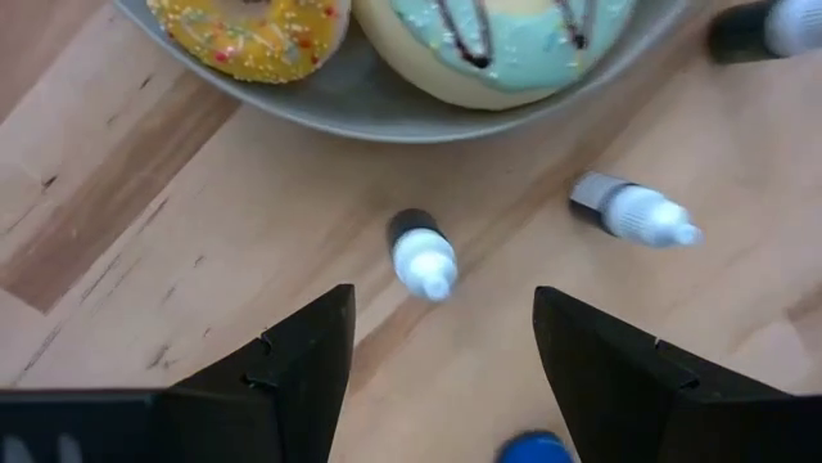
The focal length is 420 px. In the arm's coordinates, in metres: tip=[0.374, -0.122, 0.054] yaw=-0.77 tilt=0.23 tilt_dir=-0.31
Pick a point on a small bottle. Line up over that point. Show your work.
Small bottle: pixel (424, 255)
Where the gripper would land: (416, 257)
Offset right in the image: about -0.006 m
Offset up in the image: about 0.014 m
Image right, in the arm's axes = (cos(yaw), sin(yaw)) = (cos(-0.77), sin(-0.77)) = (0.718, -0.696)
Image up, in the arm's axes = (-sin(yaw), cos(yaw)) = (0.696, 0.718)
Move = offset right * image right + offset up * image up = -0.006 * (0.718, -0.696) + 0.014 * (0.696, 0.718) = (0.005, 0.014) m
New position = tip + move = (0.374, -0.122) + (0.005, 0.014) = (0.379, -0.108) m
Length of the move = sqrt(0.005^2 + 0.014^2) = 0.015 m
Already lined up (within 0.02 m)? 0.015 < 0.02, so yes
